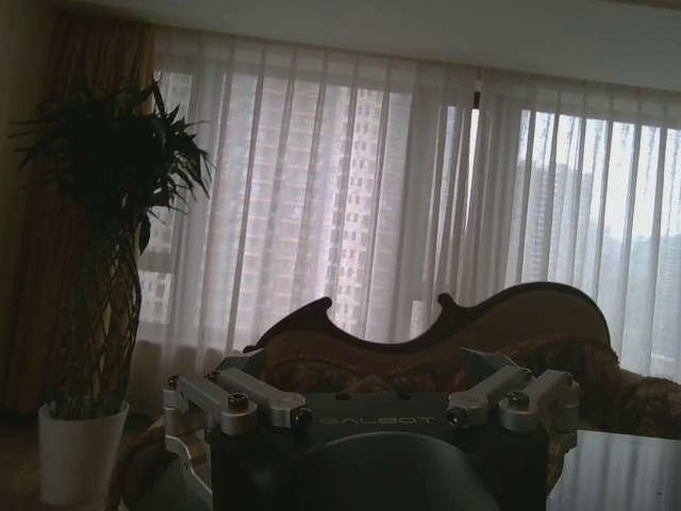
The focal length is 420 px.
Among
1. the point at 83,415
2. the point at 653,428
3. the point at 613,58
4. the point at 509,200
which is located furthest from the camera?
the point at 509,200

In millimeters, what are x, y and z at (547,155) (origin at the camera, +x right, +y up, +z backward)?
(1276, 650, -2607)

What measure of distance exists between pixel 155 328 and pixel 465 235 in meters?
1.943

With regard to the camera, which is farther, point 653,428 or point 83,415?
point 83,415

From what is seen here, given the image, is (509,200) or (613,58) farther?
(509,200)

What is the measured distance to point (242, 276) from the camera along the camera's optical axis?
8.122 ft

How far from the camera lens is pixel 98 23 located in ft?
7.613

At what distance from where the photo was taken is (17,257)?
2271 millimetres

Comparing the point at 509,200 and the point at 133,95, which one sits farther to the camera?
the point at 509,200

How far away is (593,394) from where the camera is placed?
1630mm

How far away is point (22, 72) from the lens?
214.9 centimetres

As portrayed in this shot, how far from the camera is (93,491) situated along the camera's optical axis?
1.666 m

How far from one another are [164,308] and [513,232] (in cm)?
216.4

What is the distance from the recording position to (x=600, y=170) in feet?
8.566

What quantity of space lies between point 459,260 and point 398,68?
48.14 inches

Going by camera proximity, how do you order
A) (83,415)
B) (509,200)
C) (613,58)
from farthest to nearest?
(509,200) > (613,58) > (83,415)

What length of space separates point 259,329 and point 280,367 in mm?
852

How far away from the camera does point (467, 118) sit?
258.3 cm

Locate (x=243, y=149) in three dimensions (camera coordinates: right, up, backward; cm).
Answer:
(-59.4, 65.8, -249.5)

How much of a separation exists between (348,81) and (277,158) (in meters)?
0.636

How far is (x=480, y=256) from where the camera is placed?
2566mm

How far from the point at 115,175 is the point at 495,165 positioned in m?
2.086

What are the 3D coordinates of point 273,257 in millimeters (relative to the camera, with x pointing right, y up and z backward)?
(-407, 18, -2486)
